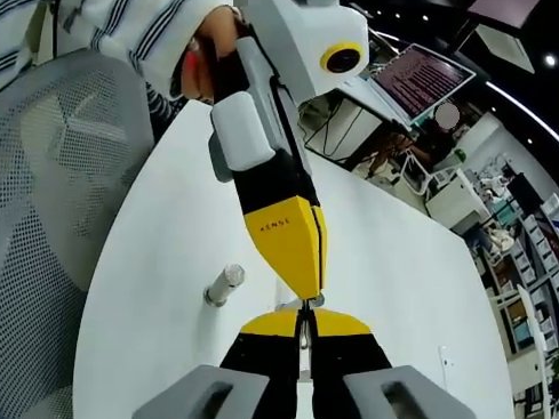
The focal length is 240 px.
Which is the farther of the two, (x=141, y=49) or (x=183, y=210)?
(x=183, y=210)

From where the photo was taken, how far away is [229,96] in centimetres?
9.5

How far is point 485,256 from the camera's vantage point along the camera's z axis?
2.731 m

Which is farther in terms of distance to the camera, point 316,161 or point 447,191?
point 447,191

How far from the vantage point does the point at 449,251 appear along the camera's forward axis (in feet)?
2.233

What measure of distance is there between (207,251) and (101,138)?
19.0 cm

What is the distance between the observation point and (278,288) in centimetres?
28.7

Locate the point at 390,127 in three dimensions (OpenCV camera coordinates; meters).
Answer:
(0.261, -0.194, 0.507)

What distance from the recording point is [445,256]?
63.0 cm

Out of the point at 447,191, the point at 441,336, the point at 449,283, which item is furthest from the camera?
the point at 447,191

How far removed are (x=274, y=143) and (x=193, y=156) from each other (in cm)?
28.6

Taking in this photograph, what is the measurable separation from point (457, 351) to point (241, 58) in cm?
65.4

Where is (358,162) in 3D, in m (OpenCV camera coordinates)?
(0.284, -0.169, 0.831)

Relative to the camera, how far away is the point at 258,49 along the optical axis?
0.350 feet

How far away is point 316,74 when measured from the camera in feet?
0.442

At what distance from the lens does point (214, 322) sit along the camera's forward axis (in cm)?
22.2

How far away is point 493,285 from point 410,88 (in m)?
4.989
